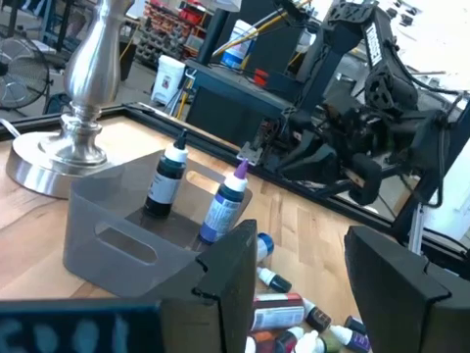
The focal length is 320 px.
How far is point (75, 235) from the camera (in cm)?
28.7
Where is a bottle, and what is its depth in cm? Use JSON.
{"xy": [170, 167], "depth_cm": 42.2}
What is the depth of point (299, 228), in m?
0.597
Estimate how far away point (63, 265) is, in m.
0.311
